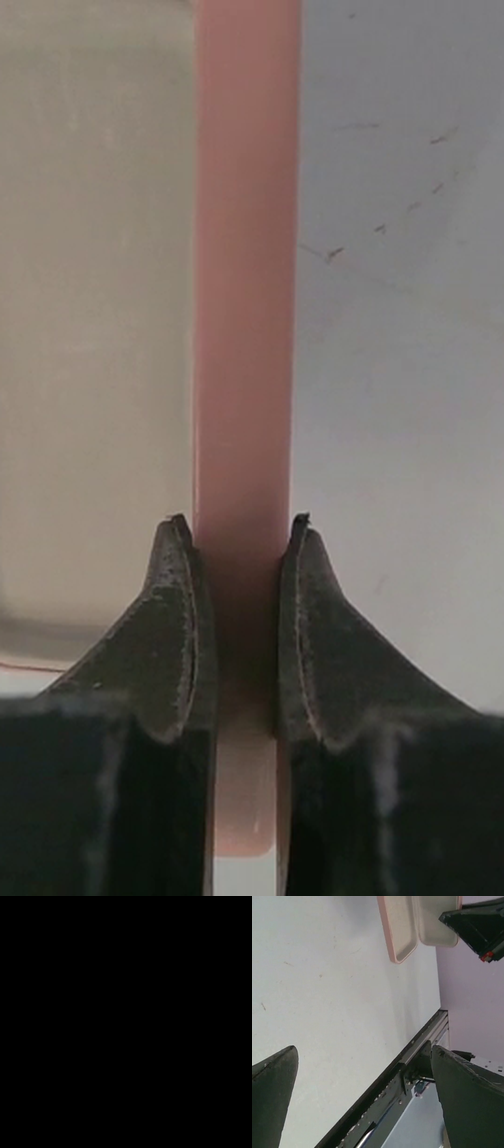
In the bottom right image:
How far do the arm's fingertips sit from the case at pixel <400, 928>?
10.6 inches.
